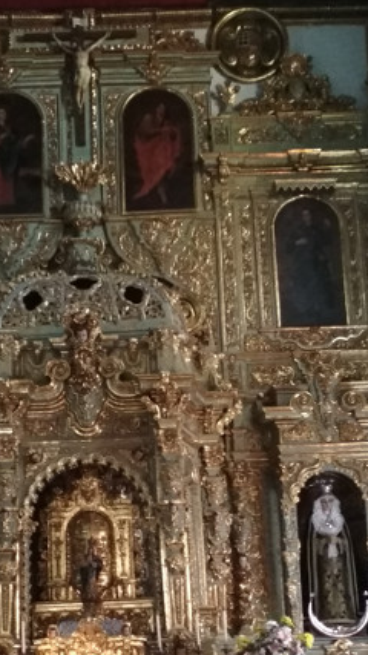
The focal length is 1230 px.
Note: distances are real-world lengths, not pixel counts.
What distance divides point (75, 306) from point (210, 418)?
2.09 m

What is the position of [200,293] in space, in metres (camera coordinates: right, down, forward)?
(0.20, -0.42, 15.67)

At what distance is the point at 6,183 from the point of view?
52.8 feet

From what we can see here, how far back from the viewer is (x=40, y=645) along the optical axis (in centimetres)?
1348

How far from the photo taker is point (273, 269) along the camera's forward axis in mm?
15873

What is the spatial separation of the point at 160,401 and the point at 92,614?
2553 mm

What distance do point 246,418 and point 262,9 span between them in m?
5.62

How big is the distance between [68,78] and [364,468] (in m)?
6.38

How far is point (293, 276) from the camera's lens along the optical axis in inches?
627

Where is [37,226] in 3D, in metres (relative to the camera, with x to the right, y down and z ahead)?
(-1.88, -1.29, 15.90)

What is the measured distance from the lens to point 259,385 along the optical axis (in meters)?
15.3

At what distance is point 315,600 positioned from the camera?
14.3m

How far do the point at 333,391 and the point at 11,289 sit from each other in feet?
13.5

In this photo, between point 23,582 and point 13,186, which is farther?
point 13,186

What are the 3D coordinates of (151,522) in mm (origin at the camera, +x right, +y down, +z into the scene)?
(-376, 2247, 14113)

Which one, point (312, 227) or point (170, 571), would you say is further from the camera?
point (312, 227)

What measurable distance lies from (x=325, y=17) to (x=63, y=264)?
16.4 ft

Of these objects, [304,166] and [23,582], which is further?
[304,166]

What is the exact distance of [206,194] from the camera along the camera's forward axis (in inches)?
637

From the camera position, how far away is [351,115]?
1658cm

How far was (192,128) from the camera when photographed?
16.4 metres
